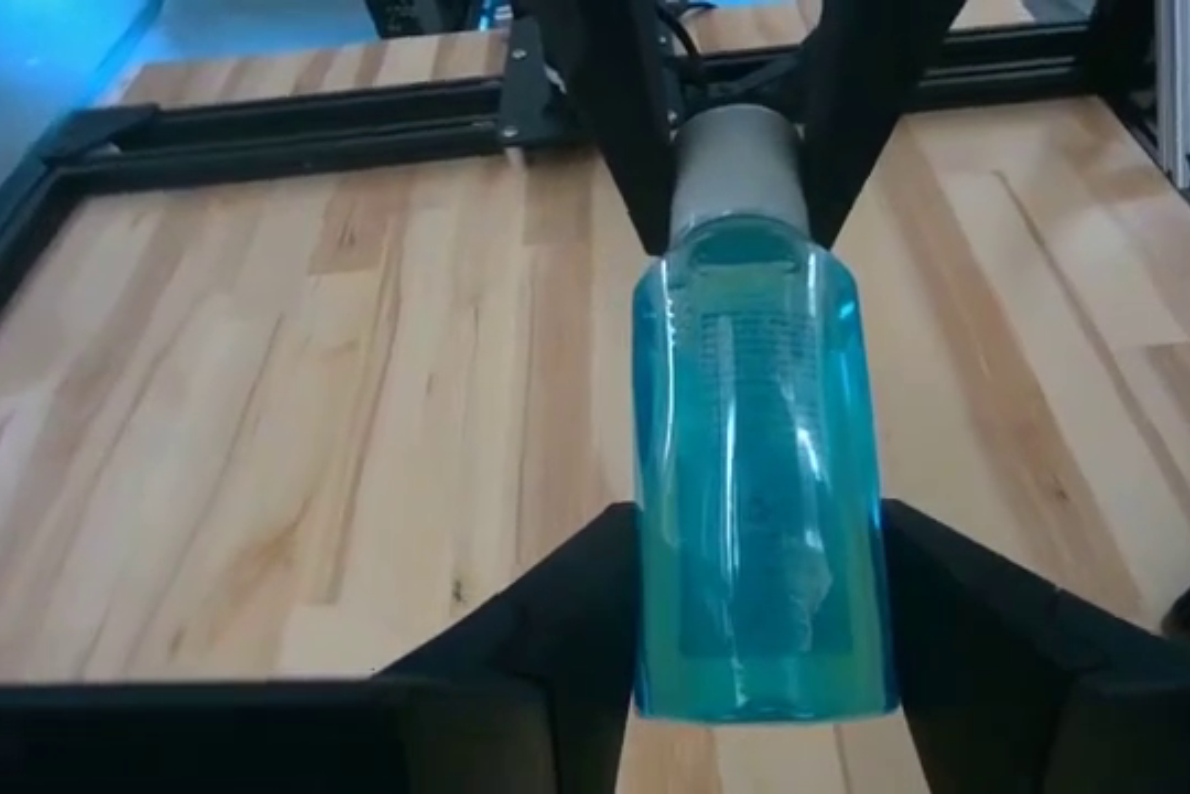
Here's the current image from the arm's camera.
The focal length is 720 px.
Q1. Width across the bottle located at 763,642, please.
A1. roughly 34 millimeters

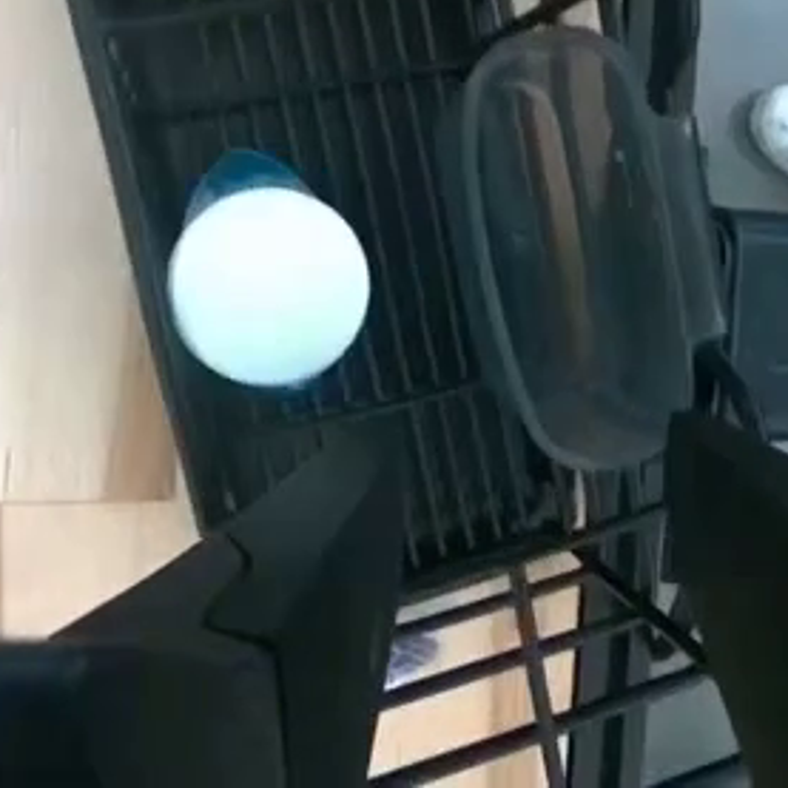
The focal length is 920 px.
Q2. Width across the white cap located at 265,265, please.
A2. roughly 22 millimeters

